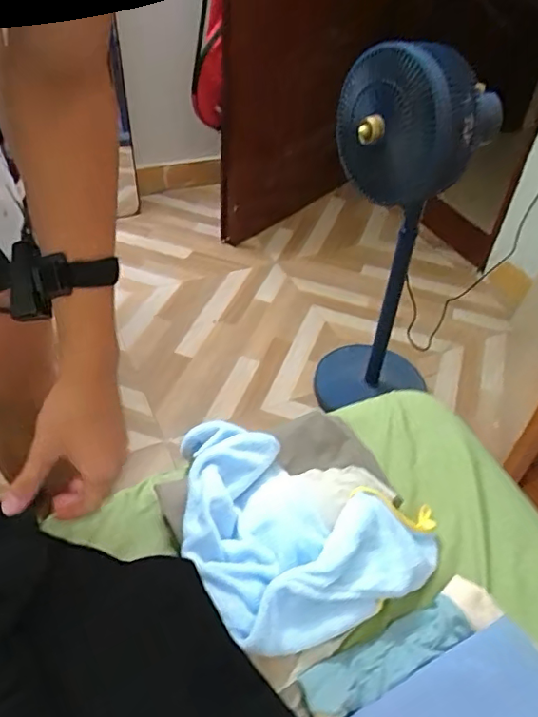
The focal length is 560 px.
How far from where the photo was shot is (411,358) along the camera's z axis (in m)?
1.295

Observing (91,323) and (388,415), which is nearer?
(91,323)

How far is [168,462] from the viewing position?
4.271ft

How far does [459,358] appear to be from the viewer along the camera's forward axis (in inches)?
53.46

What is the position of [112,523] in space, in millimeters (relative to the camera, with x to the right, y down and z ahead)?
(-184, 194, 660)

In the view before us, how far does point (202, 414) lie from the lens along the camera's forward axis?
141.9 centimetres

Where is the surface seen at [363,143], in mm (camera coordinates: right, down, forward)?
(150, -342, 890)

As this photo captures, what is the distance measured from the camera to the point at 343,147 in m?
0.963

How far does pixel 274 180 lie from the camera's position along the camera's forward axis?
181.2 cm

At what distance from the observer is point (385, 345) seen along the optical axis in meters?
1.292

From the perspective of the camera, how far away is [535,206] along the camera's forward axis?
1.292 metres

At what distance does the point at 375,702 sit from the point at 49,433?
385 millimetres

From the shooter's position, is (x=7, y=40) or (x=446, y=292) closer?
(x=7, y=40)

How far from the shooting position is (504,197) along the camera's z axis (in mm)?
1460

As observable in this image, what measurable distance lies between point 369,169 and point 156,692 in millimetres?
773

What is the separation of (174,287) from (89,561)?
4.210 ft

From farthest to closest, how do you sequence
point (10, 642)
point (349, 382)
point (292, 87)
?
1. point (292, 87)
2. point (349, 382)
3. point (10, 642)

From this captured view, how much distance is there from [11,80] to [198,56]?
121.5 cm

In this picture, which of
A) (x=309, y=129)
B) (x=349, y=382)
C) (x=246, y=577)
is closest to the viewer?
(x=246, y=577)

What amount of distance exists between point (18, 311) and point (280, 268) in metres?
1.322

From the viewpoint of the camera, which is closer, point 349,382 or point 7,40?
point 7,40

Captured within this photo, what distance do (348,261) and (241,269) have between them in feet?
1.101

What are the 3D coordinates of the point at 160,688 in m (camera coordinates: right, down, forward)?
(-0.091, 0.275, 0.467)
